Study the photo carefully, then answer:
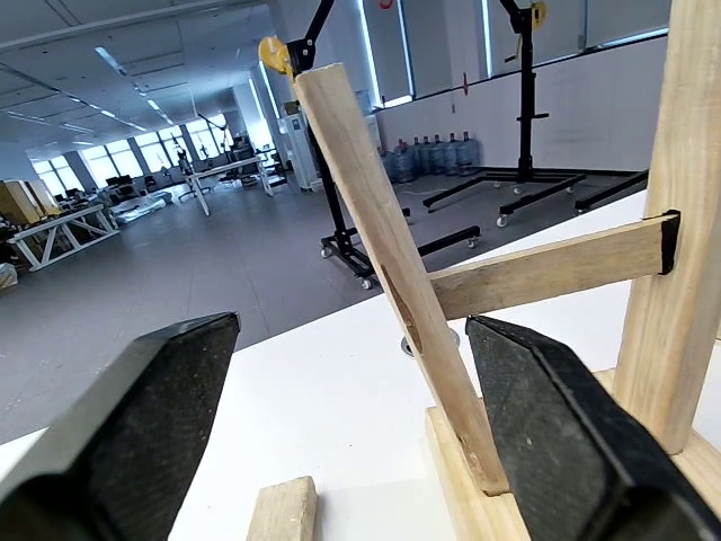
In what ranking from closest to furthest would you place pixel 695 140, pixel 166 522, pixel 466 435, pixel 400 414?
pixel 166 522
pixel 695 140
pixel 466 435
pixel 400 414

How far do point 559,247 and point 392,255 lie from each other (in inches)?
2.85

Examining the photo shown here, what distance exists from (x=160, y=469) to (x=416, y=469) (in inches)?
8.06

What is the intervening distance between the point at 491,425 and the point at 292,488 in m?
0.192

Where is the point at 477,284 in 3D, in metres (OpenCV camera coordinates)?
(0.053, -0.004, 0.155)

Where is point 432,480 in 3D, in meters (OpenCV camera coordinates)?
(0.046, 0.121, 0.223)

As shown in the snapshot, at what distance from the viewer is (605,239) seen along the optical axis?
14.3 cm

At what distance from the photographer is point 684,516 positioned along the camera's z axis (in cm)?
4.1

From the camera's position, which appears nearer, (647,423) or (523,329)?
(523,329)

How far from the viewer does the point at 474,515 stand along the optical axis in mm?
177

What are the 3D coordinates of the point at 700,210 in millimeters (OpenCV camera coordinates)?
(128, -32, 128)

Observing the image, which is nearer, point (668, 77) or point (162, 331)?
point (162, 331)

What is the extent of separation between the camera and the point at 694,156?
0.404 ft

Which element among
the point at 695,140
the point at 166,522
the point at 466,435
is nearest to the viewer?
the point at 166,522

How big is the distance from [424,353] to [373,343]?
21.4cm

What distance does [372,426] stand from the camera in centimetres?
27.2

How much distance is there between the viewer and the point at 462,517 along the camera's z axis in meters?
0.178

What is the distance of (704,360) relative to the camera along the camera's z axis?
0.504 feet

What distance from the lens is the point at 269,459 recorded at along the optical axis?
0.269 meters

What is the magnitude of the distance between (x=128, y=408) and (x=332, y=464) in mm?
223

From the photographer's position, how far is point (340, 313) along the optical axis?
0.434 meters

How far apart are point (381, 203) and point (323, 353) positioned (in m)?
0.258
